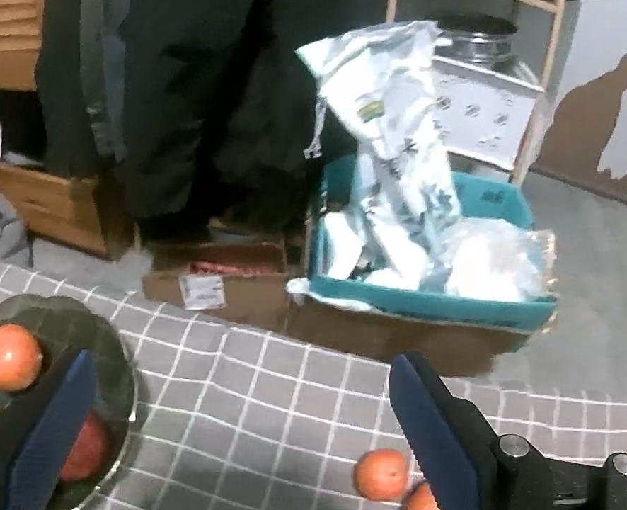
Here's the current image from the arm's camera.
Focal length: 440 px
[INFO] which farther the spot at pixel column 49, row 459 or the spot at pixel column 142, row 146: spot at pixel column 142, row 146
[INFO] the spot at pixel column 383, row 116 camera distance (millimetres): 503
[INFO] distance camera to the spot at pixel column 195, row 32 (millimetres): 461
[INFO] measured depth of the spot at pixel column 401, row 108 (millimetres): 585
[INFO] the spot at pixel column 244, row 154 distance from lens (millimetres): 660
